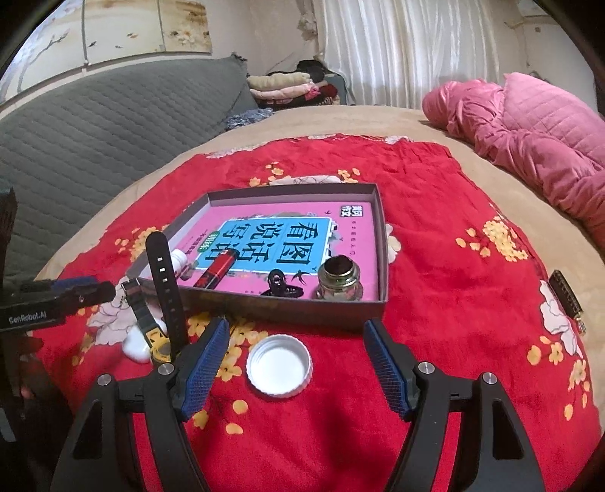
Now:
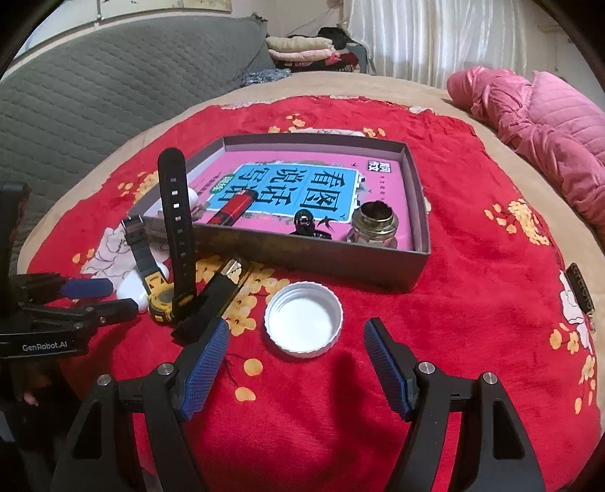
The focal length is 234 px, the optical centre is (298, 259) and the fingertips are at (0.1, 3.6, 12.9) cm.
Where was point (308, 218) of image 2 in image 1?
[280, 278]
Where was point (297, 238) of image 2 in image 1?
[269, 298]
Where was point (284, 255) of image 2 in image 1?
[262, 310]
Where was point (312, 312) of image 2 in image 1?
[288, 359]
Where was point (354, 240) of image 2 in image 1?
[321, 294]
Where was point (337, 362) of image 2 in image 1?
[310, 401]
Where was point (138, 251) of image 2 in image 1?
[138, 311]
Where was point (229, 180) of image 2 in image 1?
[214, 237]
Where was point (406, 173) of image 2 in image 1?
[376, 216]
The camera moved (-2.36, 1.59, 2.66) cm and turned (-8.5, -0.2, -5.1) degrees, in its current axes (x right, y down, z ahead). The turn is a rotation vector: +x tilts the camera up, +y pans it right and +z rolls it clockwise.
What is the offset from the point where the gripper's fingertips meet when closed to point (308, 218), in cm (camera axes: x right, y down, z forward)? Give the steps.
In image 1: (280, 278)
Lens distortion: small
Corrected for the turn = (280, 278) rotated by (8.5, 0.2, 5.1) degrees = (281, 242)
Disparity in x = 281 - 308 = -27 px
Pixels from centre = 281 - 298 = -17 px
Depth = (focal length * move right - pixels from centre * move ahead) / disparity = (234 * (-2.36) - (-17) * 2.66) / (-27) = (-552.24 - (-45.22)) / (-27) = -507.02 / (-27) = 18.8 cm
Right of the camera = (x - centre x) * depth / focal length = (308 - 298) * 18.8 / 234 = 0.8 cm
Down from the camera = (y - centre y) * depth / focal length = (218 - 259) * 18.8 / 234 = -3.3 cm
Offset = (right, down, depth) - fingertips = (0.8, -3.3, 18.8) - (0.1, 3.6, 12.9) = (0.7, -6.9, 5.9) cm
Between the fingers? no
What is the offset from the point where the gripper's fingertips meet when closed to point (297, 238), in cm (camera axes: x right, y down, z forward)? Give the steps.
In image 1: (269, 298)
Lens distortion: small
Corrected for the turn = (269, 298) rotated by (8.5, 0.2, 5.1) degrees = (268, 260)
Disparity in x = 268 - 297 = -29 px
Pixels from centre = 268 - 298 = -30 px
Depth = (focal length * move right - pixels from centre * move ahead) / disparity = (234 * (-2.36) - (-30) * 2.66) / (-29) = (-552.24 - (-79.8)) / (-29) = -472.44 / (-29) = 16.3 cm
Right of the camera = (x - centre x) * depth / focal length = (297 - 298) * 16.3 / 234 = -0.1 cm
Down from the camera = (y - centre y) * depth / focal length = (238 - 259) * 16.3 / 234 = -1.5 cm
Offset = (right, down, depth) - fingertips = (-0.1, -1.5, 16.3) - (0.1, 3.6, 12.9) = (-0.2, -5.1, 3.4) cm
Between the fingers? no
